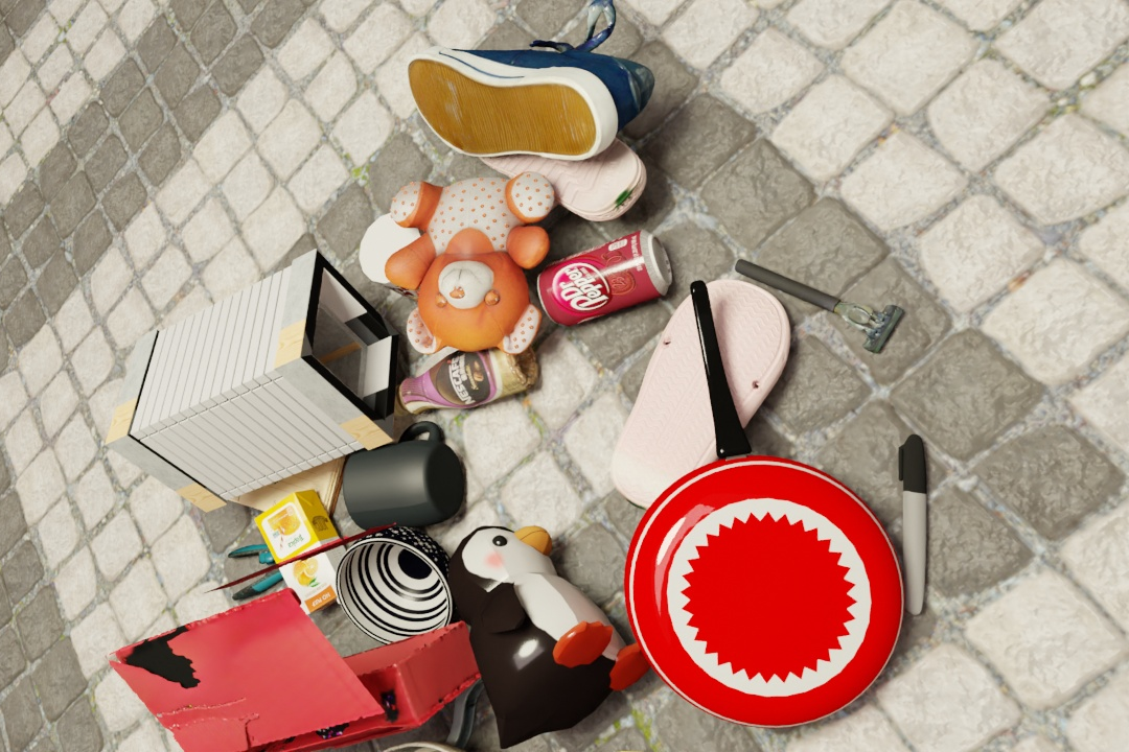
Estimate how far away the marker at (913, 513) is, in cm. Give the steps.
Edge pixels: (913, 434), (913, 615)
Physical span across the line of sight ≈ 14.0 cm
Span in the image = 615 - 434 = 181 px
Focal length ≈ 960 px
Depth = focal length · physical span / span in the image = 960 · 14.0 / 181 = 74.3 cm
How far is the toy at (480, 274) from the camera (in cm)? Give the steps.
Edge pixels: (470, 179), (470, 351)
Physical span across the line of sight ≈ 16.2 cm
Span in the image = 351 - 179 = 172 px
Depth = focal length · physical span / span in the image = 960 · 16.2 / 172 = 90.4 cm
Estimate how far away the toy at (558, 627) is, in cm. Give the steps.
Edge pixels: (504, 526), (572, 727)
Physical span across the line of sight ≈ 18.5 cm
Span in the image = √((572 - 504)² + (727 - 526)²) = 212 px
Depth = focal length · physical span / span in the image = 960 · 18.5 / 212 = 83.8 cm
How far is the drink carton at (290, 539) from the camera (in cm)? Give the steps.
Edge pixels: (281, 499), (333, 602)
Physical span across the line of sight ≈ 12.1 cm
Span in the image = √((333 - 281)² + (602 - 499)²) = 115 px
Depth = focal length · physical span / span in the image = 960 · 12.1 / 115 = 101.0 cm
